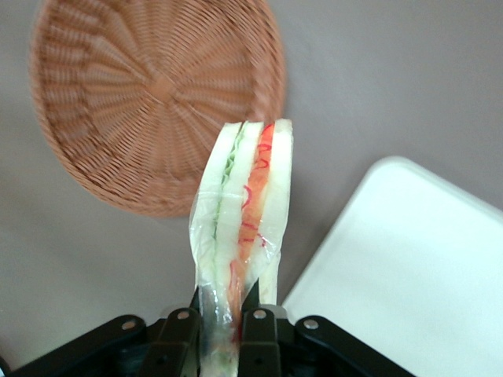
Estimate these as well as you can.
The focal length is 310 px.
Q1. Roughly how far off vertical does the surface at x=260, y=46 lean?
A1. 30 degrees

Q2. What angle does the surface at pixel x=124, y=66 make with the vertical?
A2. 88 degrees

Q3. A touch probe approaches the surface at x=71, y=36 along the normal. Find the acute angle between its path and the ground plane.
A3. 37 degrees

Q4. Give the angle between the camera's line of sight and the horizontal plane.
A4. 77 degrees

